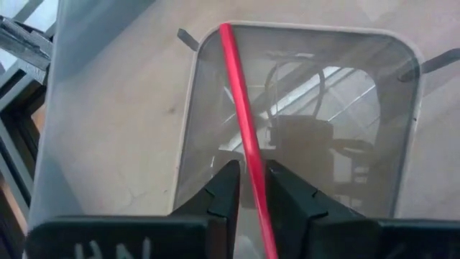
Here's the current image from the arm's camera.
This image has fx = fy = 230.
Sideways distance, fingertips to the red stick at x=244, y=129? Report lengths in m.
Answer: 0.004 m to the left
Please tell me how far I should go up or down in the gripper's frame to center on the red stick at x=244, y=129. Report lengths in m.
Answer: 0.014 m up
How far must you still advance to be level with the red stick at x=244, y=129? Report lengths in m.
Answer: about 0.020 m
